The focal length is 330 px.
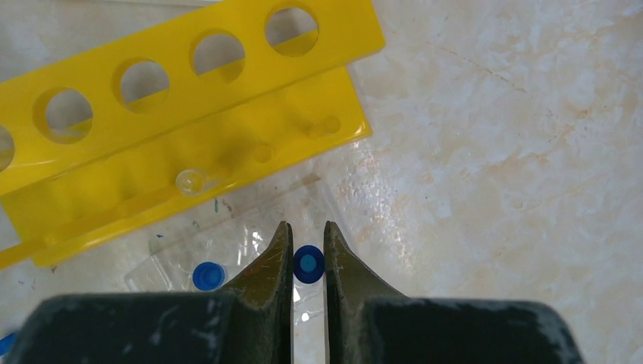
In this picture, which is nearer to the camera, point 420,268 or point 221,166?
point 221,166

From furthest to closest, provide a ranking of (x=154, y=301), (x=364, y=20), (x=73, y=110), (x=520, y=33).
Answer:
1. (x=520, y=33)
2. (x=73, y=110)
3. (x=364, y=20)
4. (x=154, y=301)

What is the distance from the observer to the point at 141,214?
0.208 metres

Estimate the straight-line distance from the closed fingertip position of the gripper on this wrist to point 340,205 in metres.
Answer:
0.087

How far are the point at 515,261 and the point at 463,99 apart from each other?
132 mm

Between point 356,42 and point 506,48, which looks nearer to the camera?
point 356,42

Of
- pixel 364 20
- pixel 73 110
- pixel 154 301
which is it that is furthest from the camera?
pixel 73 110

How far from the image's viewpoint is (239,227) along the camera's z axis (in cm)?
22.9

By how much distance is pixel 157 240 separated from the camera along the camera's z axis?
22.4cm

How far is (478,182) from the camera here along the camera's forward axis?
243 millimetres

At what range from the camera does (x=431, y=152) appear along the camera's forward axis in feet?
0.778

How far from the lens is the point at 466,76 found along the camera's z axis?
233 mm

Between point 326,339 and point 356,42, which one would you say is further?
point 356,42

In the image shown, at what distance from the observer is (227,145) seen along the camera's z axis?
0.208 metres

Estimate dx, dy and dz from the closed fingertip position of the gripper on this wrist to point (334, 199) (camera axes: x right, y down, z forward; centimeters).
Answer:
(1.3, -0.9, 8.5)

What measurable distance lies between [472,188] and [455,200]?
0.053 ft

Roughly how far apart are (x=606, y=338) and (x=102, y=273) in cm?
39.6

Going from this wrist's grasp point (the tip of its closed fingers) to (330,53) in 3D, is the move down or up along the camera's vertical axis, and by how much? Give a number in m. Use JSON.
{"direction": "up", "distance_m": 0.074}

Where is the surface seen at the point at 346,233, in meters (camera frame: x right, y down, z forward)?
(0.017, 0.035, 0.237)

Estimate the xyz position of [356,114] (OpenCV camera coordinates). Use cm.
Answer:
(2.2, -4.5, 21.5)

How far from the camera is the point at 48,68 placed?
124 millimetres

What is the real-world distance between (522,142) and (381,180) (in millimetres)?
112

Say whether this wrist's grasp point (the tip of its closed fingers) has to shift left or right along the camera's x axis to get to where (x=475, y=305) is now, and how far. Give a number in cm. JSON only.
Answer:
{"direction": "right", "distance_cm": 2.0}

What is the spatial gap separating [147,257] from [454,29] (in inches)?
10.49

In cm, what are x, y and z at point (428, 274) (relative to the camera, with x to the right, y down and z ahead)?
(8.1, 6.8, 24.7)

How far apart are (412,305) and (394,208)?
0.209 m

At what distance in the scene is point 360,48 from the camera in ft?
0.440
